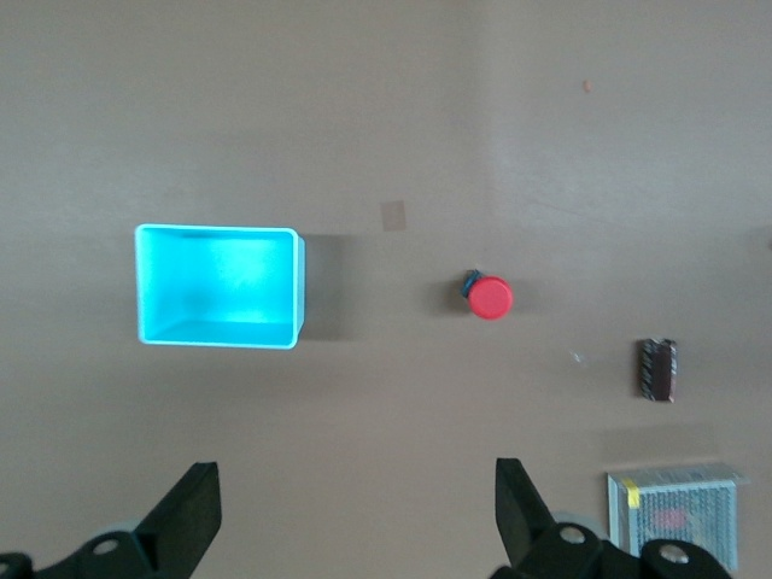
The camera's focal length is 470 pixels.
the red button forward distance from tips along the gripper's pointing direction - 247 mm.
the red button left/right of gripper - Right.
